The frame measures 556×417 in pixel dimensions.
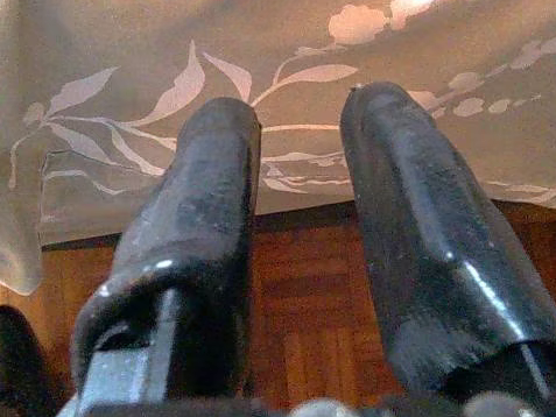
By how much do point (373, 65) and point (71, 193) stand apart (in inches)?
6.79

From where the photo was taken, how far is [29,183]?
8.15 inches

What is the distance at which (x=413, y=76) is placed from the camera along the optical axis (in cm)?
19.2

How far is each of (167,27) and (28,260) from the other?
13.5 cm

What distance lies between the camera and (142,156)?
23.3 centimetres

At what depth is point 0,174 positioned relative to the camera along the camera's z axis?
0.185 meters

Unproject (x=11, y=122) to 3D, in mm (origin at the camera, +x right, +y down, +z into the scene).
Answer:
(-94, -30, 167)

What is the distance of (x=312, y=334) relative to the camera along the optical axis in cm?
92.7

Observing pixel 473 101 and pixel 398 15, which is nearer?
pixel 398 15

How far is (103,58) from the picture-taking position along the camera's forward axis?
0.531ft

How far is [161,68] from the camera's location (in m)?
0.175

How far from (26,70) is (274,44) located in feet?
0.274

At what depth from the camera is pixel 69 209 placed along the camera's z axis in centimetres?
26.4

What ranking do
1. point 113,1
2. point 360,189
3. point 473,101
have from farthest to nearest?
point 473,101
point 113,1
point 360,189

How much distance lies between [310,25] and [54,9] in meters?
0.080

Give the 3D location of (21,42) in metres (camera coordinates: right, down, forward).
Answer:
(-0.076, -0.050, 0.140)

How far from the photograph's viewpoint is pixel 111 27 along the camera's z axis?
0.147m

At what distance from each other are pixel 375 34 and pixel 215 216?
12.8 centimetres

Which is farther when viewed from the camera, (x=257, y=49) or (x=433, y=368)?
(x=257, y=49)

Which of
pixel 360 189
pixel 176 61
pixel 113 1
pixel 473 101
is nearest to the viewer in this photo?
pixel 360 189

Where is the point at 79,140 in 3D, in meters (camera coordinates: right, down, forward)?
(-0.090, -0.031, 0.215)

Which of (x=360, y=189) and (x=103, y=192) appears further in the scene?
(x=103, y=192)
